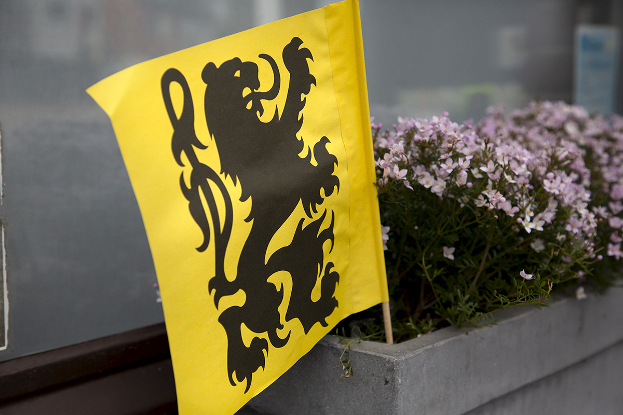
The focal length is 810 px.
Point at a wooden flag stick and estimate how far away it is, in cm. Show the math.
Position in the image: (387, 324)
Endpoints: (385, 302), (390, 344)
Apparent span = √((390 - 385)² + (344 - 302)²) = 42 px
Real span ≈ 3.7 cm
Depth = focal length · real span / apparent span = 810 · 3.7 / 42 = 71.4 cm
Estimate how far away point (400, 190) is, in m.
0.727
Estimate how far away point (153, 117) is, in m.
0.557
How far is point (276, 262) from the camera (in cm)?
62.4
